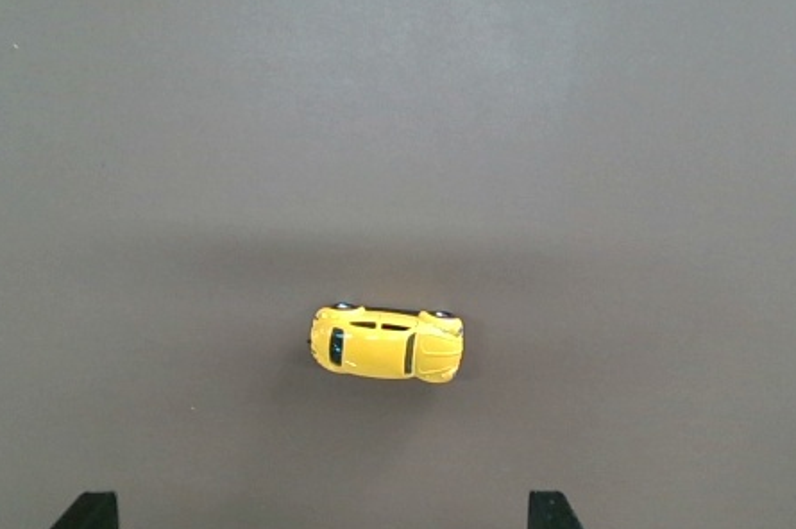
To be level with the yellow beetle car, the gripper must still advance 295 mm.
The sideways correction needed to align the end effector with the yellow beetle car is 4 mm right.
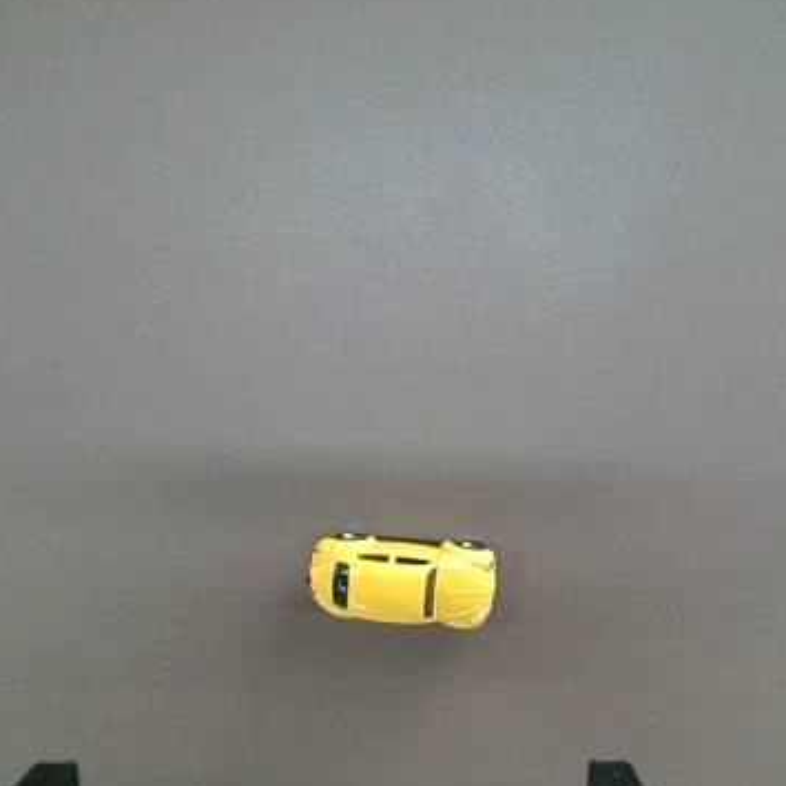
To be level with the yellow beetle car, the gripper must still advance 302 mm.
